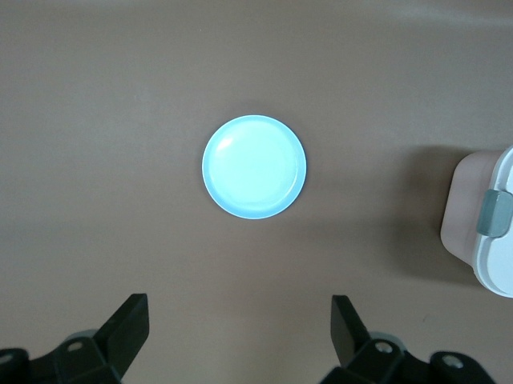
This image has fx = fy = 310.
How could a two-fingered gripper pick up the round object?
Close the fingers gently on its rim.
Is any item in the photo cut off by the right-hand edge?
Yes, one is.
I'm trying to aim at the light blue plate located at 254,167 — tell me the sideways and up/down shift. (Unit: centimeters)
right by 0.1 centimetres, up by 7.7 centimetres
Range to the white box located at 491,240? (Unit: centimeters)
~43.6 centimetres
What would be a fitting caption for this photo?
A robot gripper hovers over a plain surface holding two household items.
